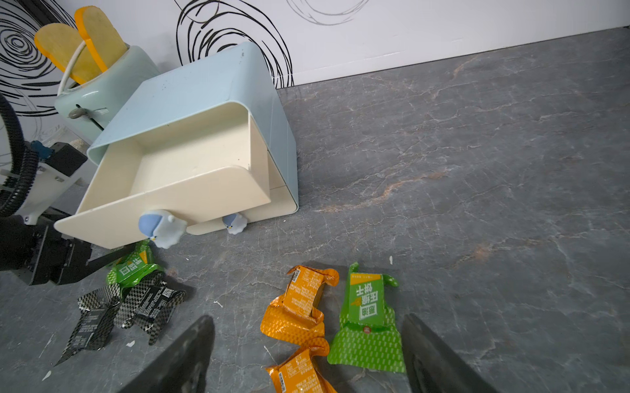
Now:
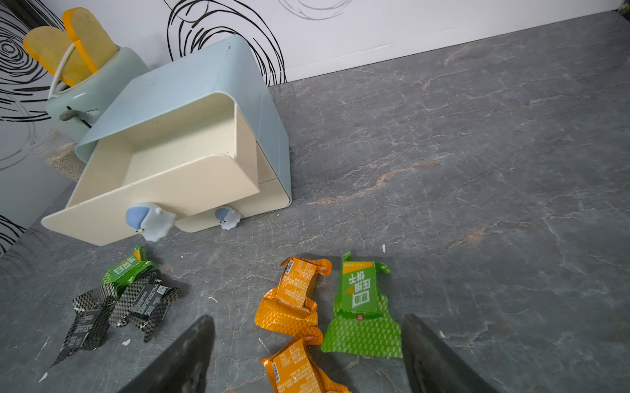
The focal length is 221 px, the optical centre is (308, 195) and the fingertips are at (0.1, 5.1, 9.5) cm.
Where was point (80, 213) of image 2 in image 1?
[92, 218]
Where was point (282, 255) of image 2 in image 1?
[288, 262]
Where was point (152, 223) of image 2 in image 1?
[164, 231]
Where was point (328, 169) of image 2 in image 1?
[335, 176]
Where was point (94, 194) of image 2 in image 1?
[106, 199]
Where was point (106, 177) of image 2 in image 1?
[117, 181]
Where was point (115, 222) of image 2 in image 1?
[127, 228]
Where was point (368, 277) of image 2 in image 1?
[375, 290]
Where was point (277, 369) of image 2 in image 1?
[283, 378]
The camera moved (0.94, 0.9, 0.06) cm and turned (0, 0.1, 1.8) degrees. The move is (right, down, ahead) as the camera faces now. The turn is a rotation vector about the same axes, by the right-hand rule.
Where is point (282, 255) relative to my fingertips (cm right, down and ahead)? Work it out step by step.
Match in image 1: (288, 262)
Lens distortion: small
Without the rotation = (288, 262) rotated by (0, -0.1, -1.8) degrees = (290, 263)
Disparity in x = 290 - 282 = 8 px, too small to triangulate
Depth ≈ 26.9 cm
Right of the camera ≈ -3.2 cm
Down from the camera ≈ 6.8 cm
From the fingertips = (right, down, depth) - fingertips = (-3.2, 6.8, 26.9) - (0.1, 5.1, 9.5) = (-3.3, 1.7, 17.4) cm
Would the fingertips close on that exact spot? no
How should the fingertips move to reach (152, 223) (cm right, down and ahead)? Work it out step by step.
Match in image 1: (164, 231)
Lens distortion: small
Without the rotation = (164, 231) rotated by (0, -0.1, -1.8) degrees = (165, 236)
Disparity in x = 165 - 152 = 13 px
Pixels from centre = 165 - 308 = -143 px
Depth = (focal length · move right - pixels from centre · move ahead) / disparity = (221 · 0.94 - (-143) · 0.06) / 13 = (207.74 - (-8.58)) / 13 = 216.32 / 13 = 16.6 cm
Right of the camera ≈ -11.8 cm
Down from the camera ≈ 2.0 cm
From the fingertips = (right, down, depth) - fingertips = (-11.8, 2.0, 16.6) - (0.1, 5.1, 9.5) = (-11.9, -3.1, 7.1) cm
Would the fingertips close on that exact spot? no
